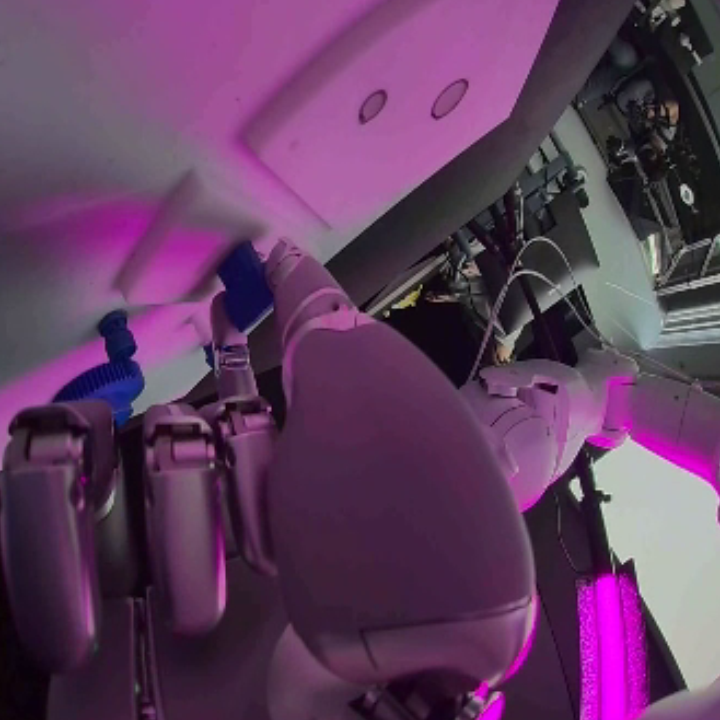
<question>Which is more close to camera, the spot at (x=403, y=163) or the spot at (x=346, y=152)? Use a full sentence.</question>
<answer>Comparing the spot at (x=403, y=163) and the spot at (x=346, y=152), the smaller distance from the camera belongs to the spot at (x=346, y=152).</answer>
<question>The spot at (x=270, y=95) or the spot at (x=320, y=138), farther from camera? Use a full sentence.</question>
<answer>As for the spot at (x=270, y=95) and the spot at (x=320, y=138), the farther away is the spot at (x=320, y=138).</answer>
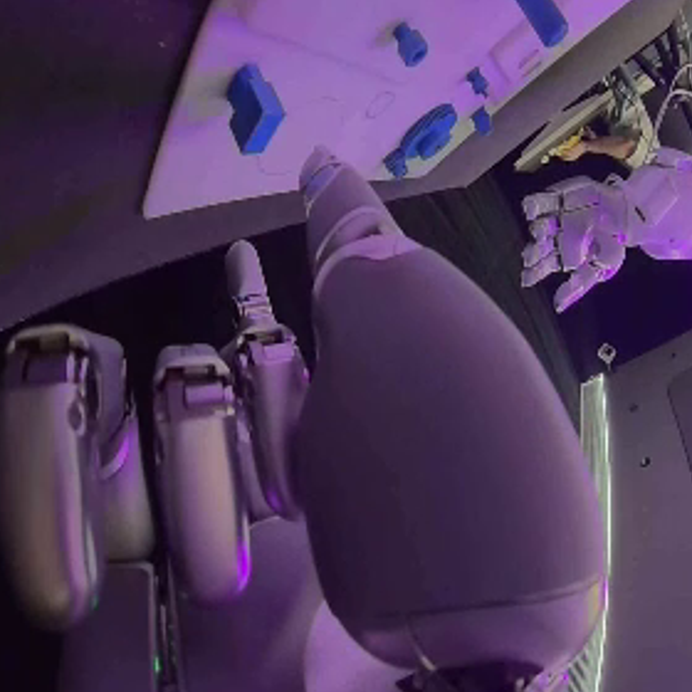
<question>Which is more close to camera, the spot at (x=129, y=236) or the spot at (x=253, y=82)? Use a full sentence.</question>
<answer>Comparing the spot at (x=129, y=236) and the spot at (x=253, y=82), the smaller distance from the camera belongs to the spot at (x=253, y=82).</answer>
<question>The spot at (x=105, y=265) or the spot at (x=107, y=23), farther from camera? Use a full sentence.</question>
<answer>As for the spot at (x=105, y=265) and the spot at (x=107, y=23), the farther away is the spot at (x=105, y=265).</answer>
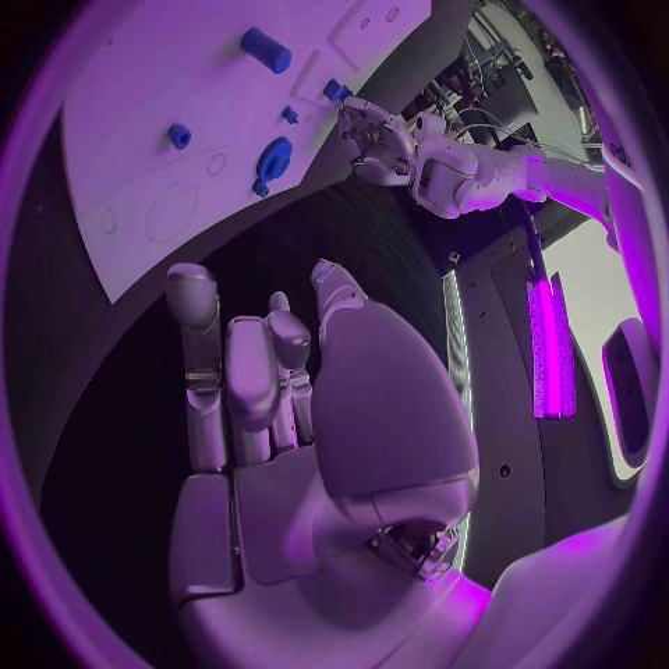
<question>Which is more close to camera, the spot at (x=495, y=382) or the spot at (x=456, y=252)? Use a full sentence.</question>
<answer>Comparing the spot at (x=495, y=382) and the spot at (x=456, y=252), the smaller distance from the camera belongs to the spot at (x=495, y=382).</answer>
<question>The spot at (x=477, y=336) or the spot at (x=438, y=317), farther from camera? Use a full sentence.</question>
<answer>As for the spot at (x=477, y=336) and the spot at (x=438, y=317), the farther away is the spot at (x=438, y=317).</answer>
